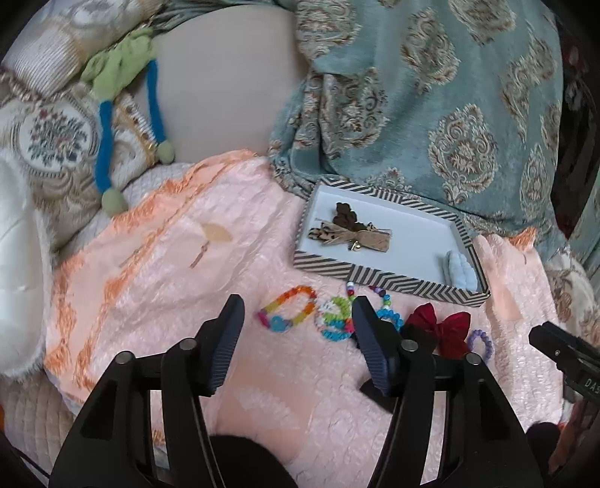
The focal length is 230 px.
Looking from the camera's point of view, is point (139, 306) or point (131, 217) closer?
point (139, 306)

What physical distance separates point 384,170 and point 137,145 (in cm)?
67.7

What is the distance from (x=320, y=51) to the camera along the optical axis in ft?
1.203

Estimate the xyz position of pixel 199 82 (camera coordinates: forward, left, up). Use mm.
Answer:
(494, 277, 467)

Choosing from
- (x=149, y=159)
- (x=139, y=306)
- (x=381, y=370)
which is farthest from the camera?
(x=149, y=159)

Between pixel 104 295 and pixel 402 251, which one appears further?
pixel 402 251

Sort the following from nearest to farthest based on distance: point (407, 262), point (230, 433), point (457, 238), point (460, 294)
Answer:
point (230, 433) < point (460, 294) < point (407, 262) < point (457, 238)

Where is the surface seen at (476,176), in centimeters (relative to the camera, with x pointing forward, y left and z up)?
(43.0, -44.9, 17.4)

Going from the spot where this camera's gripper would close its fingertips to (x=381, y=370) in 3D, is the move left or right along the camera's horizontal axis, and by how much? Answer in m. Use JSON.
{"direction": "right", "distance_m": 0.030}

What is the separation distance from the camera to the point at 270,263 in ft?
1.036

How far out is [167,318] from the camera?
23.3cm

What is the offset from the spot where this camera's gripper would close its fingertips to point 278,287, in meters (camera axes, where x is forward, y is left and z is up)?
(0.173, 0.025, -0.020)

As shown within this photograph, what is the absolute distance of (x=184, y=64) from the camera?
18.25 inches

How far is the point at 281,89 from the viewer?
0.485 meters

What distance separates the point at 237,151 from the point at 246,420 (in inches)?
24.18

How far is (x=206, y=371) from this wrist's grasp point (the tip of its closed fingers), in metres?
0.073

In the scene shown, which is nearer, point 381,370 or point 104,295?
point 381,370

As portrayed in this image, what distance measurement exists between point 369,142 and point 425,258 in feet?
0.920

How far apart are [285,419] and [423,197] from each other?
519 mm

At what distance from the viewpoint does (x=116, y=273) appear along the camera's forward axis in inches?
11.35

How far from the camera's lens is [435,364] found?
0.065m

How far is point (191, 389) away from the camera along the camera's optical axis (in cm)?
5.5

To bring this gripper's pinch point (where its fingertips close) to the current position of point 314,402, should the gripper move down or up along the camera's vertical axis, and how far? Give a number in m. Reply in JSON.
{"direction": "down", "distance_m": 0.127}

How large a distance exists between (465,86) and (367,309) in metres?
0.626

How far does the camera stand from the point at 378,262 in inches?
13.87

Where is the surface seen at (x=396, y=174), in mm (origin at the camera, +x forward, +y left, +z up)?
(482, -229, 166)

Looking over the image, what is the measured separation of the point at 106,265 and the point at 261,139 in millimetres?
486
